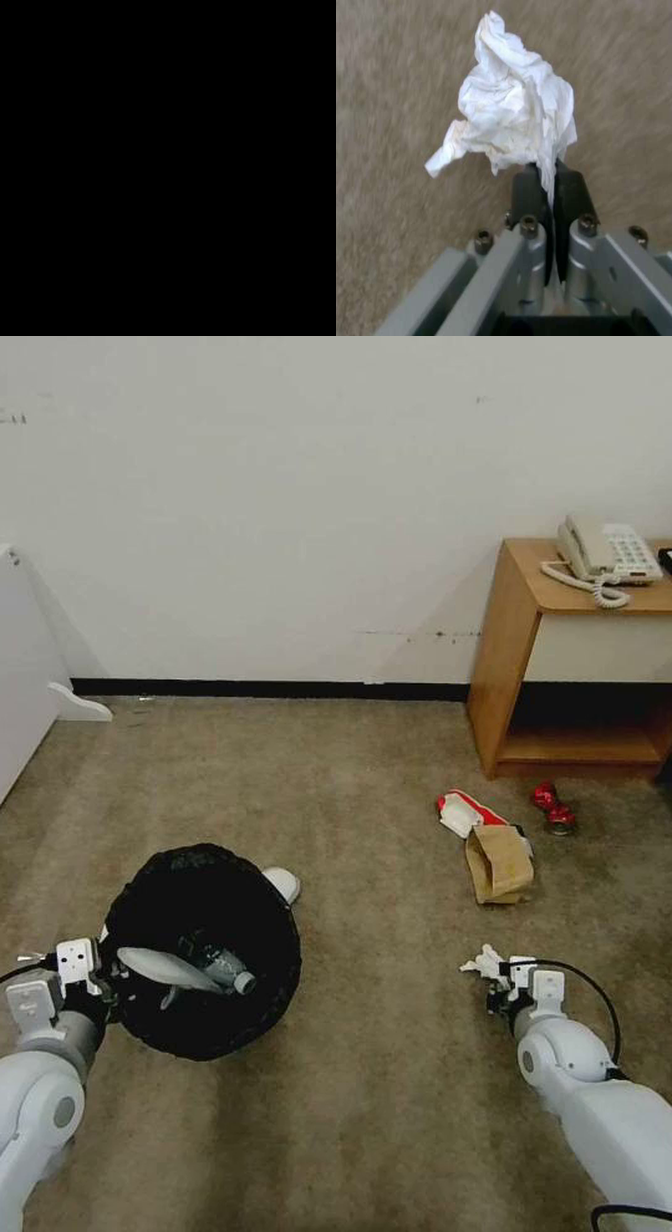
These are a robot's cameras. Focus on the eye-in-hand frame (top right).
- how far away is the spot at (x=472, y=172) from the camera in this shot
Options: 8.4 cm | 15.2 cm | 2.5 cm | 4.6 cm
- 15.2 cm
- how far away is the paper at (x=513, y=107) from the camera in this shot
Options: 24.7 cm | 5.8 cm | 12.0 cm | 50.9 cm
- 12.0 cm
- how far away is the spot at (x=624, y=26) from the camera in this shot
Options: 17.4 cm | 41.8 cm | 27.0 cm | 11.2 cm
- 17.4 cm
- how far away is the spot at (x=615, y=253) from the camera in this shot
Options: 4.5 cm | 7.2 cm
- 7.2 cm
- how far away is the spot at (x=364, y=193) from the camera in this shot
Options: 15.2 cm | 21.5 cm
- 15.2 cm
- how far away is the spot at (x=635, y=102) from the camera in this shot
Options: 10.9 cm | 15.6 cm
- 15.6 cm
